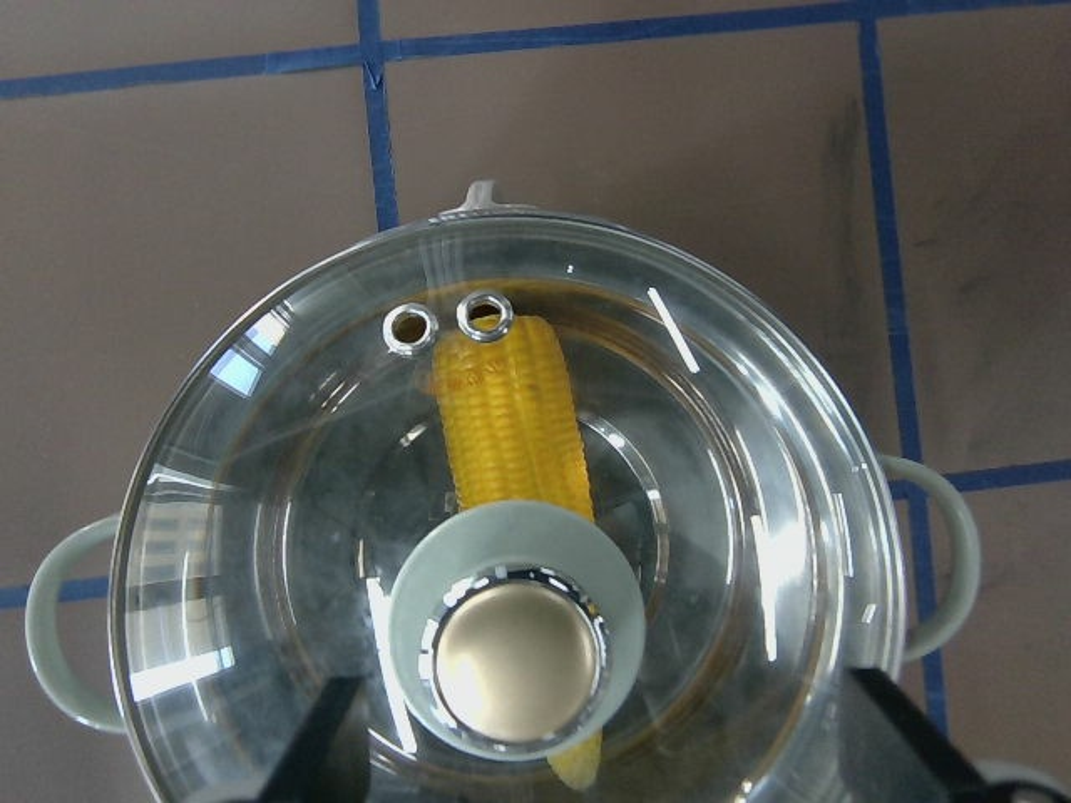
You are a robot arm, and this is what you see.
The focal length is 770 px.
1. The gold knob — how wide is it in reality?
~38 millimeters
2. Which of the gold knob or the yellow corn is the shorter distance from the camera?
the gold knob
